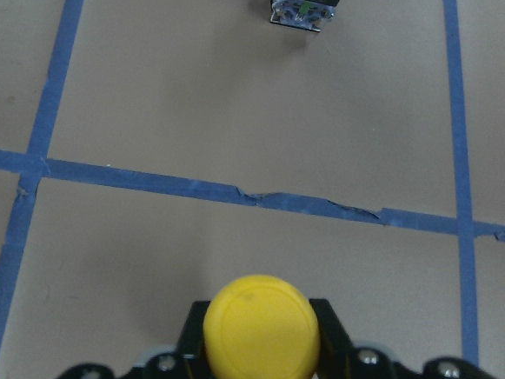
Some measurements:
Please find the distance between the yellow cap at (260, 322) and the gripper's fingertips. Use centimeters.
2.4
